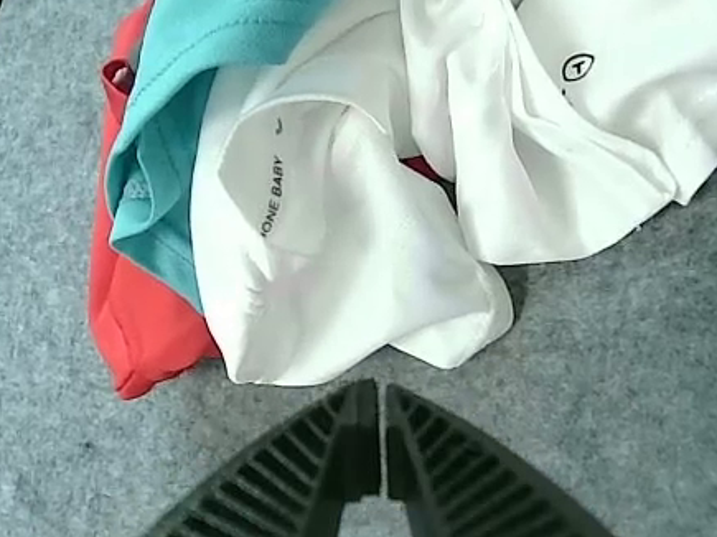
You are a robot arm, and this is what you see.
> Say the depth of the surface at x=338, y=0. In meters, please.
0.215m
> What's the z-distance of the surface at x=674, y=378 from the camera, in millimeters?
228mm
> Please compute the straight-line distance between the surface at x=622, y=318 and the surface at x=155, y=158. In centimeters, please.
15.6cm
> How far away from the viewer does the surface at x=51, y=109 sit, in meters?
0.407m
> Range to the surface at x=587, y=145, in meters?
0.227m
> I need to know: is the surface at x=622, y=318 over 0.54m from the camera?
no
